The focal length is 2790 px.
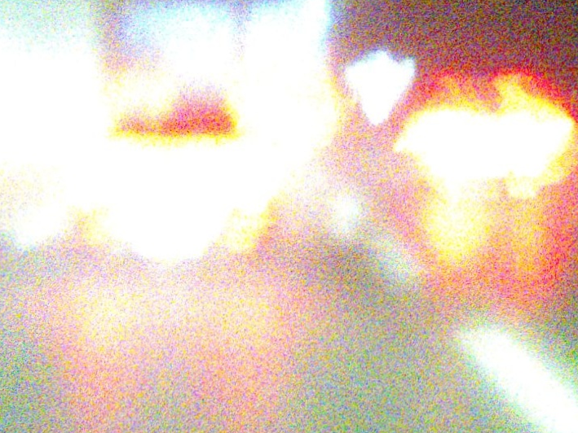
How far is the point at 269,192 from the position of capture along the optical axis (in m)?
21.5

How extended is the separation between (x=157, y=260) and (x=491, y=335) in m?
4.49

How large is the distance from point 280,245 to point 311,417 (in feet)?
27.2

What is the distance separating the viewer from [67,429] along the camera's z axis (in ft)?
41.0

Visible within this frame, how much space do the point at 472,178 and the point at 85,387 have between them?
87.9 ft

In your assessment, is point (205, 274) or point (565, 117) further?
point (565, 117)

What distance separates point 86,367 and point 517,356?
2585mm

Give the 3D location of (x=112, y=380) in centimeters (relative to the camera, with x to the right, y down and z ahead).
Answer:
(-92, 85, 1460)

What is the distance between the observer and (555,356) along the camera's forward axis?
53.0ft

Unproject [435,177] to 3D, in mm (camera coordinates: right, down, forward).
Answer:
(2136, -556, 40587)

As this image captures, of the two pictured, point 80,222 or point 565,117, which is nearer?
point 80,222

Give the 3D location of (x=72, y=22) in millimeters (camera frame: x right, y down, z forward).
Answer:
(-4604, -4093, 59082)

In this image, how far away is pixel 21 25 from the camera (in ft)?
194

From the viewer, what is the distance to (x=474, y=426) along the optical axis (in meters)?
12.5

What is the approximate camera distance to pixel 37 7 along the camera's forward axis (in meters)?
59.1

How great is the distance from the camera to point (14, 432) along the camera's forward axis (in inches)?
497

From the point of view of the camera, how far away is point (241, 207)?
2151 cm

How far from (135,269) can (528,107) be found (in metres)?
20.0

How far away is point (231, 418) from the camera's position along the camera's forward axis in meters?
12.9

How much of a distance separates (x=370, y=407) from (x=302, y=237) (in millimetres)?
8214
